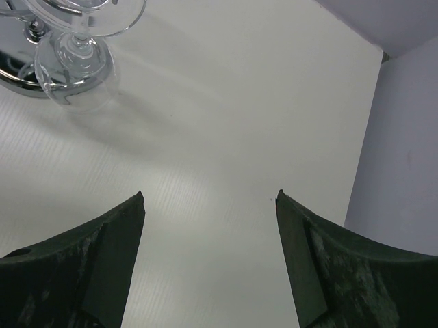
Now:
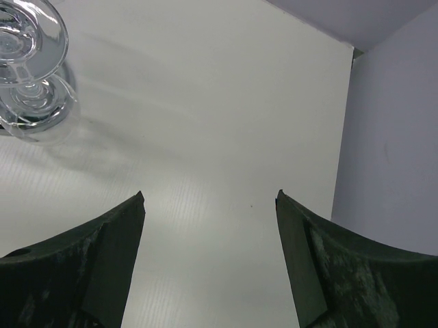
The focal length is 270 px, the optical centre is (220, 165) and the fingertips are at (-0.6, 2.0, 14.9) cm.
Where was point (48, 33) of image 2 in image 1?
out of view
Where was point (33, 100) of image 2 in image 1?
[79, 60]
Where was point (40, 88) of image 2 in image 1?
[90, 48]
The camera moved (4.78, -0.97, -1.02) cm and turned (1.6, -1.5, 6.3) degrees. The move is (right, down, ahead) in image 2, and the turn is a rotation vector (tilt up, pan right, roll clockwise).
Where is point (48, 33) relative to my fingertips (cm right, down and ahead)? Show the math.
Match in image 1: out of view, so can't triangulate
Depth by eye ~ 17.1 cm
Right of the camera ~ -11.1 cm
Down from the camera ~ -8.5 cm
Offset = (right, down, depth) - fingertips = (-11.1, -8.5, 17.1) - (-0.6, 2.0, 14.9) = (-10.5, -10.5, 2.2) cm
Between the fingers? no
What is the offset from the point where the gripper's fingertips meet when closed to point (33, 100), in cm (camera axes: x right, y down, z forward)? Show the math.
Match in image 1: (79, 60)
Lens distortion: small
With the camera's turn undone = (79, 60) rotated by (-1.6, 1.5, -6.3) degrees = (79, 85)
Parallax in x = 79 - 33 = 46 px
Pixels from centre = 79 - 220 = -141 px
Depth = (focal length * move right - pixels from centre * move ahead) / parallax = (270 * 4.78 - (-141) * (-1.02)) / 46 = (1290.6 - 143.82) / 46 = 1146.78 / 46 = 24.9 cm
Right of the camera ~ -17.6 cm
Down from the camera ~ -6.1 cm
Offset = (right, down, depth) - fingertips = (-17.6, -6.1, 24.9) - (-0.6, 2.0, 14.9) = (-17.0, -8.1, 10.0) cm
Between the fingers? no
